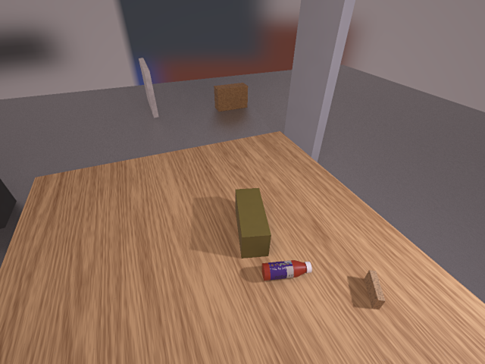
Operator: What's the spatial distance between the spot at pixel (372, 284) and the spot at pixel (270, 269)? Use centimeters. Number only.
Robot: 26.0
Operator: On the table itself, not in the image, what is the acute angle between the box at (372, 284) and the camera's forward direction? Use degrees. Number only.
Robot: 7
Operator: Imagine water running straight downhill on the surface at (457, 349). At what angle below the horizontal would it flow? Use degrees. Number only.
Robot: 0
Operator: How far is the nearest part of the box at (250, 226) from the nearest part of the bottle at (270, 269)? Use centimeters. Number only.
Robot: 4.0
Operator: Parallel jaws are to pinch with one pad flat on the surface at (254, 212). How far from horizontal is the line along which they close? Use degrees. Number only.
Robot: 90
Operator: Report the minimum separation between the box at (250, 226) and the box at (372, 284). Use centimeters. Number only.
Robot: 26.7
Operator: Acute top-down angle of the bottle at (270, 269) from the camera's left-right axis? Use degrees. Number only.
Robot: 7
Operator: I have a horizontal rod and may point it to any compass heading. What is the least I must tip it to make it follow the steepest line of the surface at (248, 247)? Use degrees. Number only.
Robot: 90
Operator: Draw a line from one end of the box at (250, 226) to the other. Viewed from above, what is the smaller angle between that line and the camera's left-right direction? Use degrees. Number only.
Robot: 84
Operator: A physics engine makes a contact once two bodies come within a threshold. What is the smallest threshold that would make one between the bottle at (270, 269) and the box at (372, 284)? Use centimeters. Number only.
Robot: 14.7
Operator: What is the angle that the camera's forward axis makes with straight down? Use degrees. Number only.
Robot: 52
